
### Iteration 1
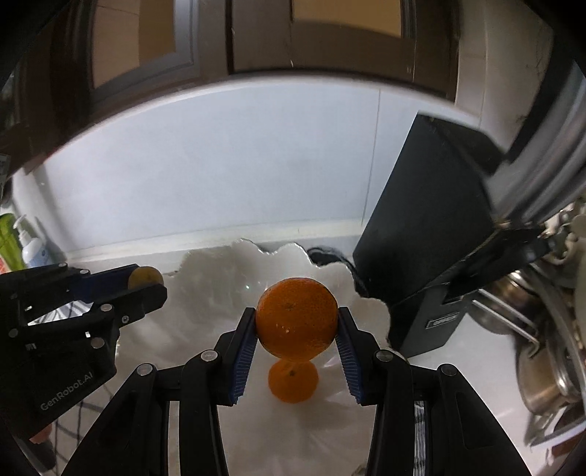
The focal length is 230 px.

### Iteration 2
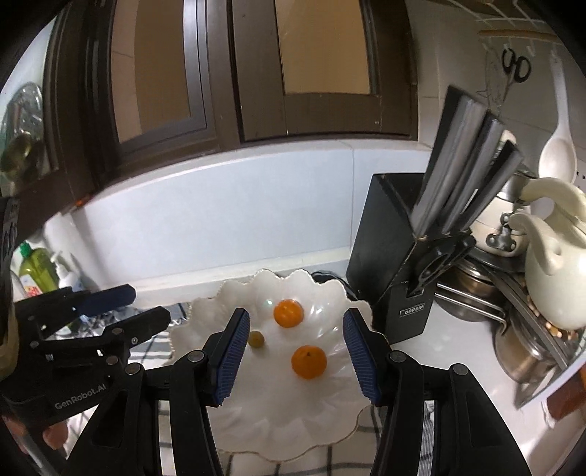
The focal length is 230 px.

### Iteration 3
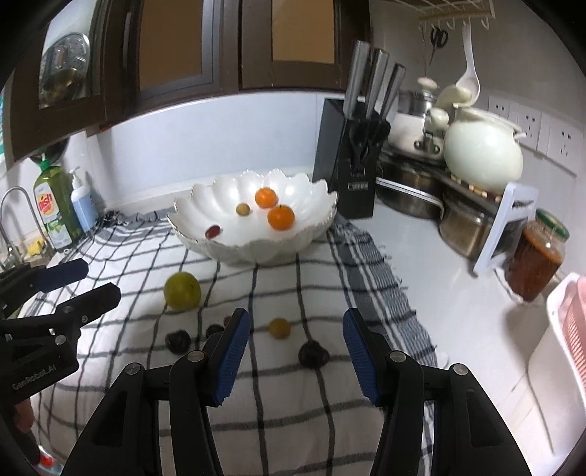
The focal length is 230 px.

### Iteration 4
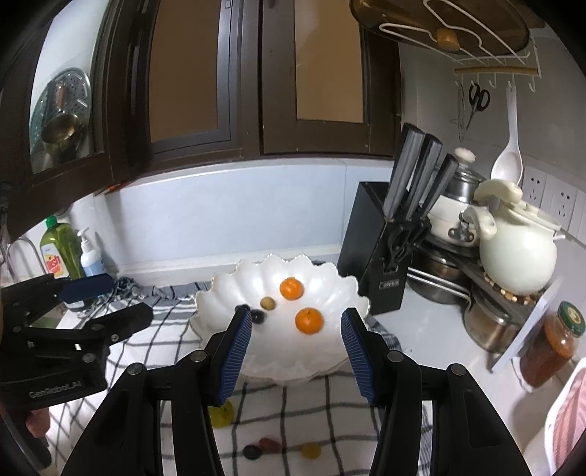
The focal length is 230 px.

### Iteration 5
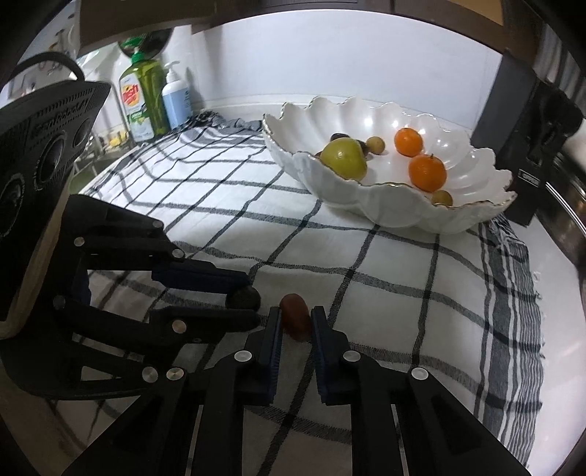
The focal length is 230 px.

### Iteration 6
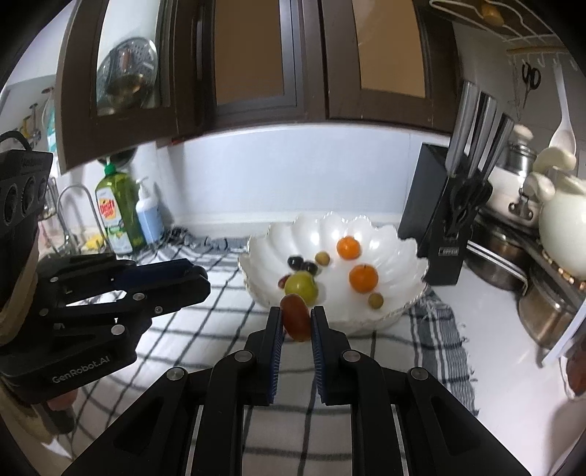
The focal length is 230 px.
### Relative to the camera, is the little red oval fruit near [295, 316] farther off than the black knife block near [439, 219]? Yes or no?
No.

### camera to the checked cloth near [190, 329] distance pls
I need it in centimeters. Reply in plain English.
The checked cloth near [190, 329] appears at a camera distance of 29.3 cm.

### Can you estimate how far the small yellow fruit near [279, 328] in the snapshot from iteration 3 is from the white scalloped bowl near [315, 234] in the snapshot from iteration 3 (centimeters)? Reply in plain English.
In the real scene, the white scalloped bowl near [315, 234] in the snapshot from iteration 3 and the small yellow fruit near [279, 328] in the snapshot from iteration 3 are separated by 13.5 cm, point to point.

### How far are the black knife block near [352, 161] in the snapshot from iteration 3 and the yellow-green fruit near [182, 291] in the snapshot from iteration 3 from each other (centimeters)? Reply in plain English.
Between the black knife block near [352, 161] in the snapshot from iteration 3 and the yellow-green fruit near [182, 291] in the snapshot from iteration 3, the distance is 34.0 cm.

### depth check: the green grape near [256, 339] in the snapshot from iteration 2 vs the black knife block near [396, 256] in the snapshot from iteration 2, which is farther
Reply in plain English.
Of the green grape near [256, 339] in the snapshot from iteration 2 and the black knife block near [396, 256] in the snapshot from iteration 2, the camera is farther from the green grape.

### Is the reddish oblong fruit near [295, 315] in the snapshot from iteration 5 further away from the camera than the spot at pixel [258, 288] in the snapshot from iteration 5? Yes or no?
No.

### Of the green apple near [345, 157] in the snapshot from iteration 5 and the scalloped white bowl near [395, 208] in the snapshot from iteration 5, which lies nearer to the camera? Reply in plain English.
Depth-wise, of the green apple near [345, 157] in the snapshot from iteration 5 and the scalloped white bowl near [395, 208] in the snapshot from iteration 5, the nearer is the scalloped white bowl.

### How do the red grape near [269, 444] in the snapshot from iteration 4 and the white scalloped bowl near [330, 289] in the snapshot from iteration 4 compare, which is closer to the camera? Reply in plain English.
Weighing the red grape near [269, 444] in the snapshot from iteration 4 against the white scalloped bowl near [330, 289] in the snapshot from iteration 4 for camera distance, the nearer is the red grape.

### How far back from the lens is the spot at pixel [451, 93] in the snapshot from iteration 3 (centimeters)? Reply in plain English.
Along the camera's viewing axis, the spot at pixel [451, 93] in the snapshot from iteration 3 is 22.3 cm out.

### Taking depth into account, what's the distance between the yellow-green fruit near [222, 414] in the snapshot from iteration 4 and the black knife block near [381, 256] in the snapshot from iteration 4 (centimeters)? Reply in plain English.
The black knife block near [381, 256] in the snapshot from iteration 4 lies at a distance from the yellow-green fruit near [222, 414] in the snapshot from iteration 4 of about 32.9 cm.

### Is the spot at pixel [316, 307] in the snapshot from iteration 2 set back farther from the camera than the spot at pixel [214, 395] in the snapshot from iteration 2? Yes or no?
Yes.

